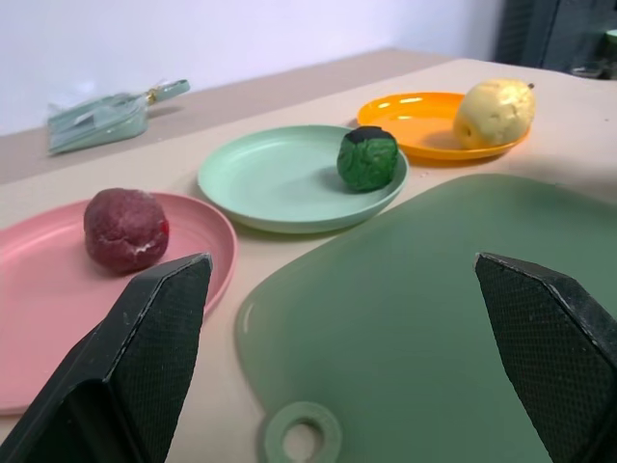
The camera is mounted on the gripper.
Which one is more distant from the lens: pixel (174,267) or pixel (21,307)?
pixel (21,307)
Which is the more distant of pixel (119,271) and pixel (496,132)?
pixel (496,132)
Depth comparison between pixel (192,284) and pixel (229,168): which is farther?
pixel (229,168)
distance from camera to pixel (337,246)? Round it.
~0.29 metres
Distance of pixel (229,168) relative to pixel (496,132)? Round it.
~0.28 metres
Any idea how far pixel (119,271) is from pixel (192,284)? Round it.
~0.21 metres
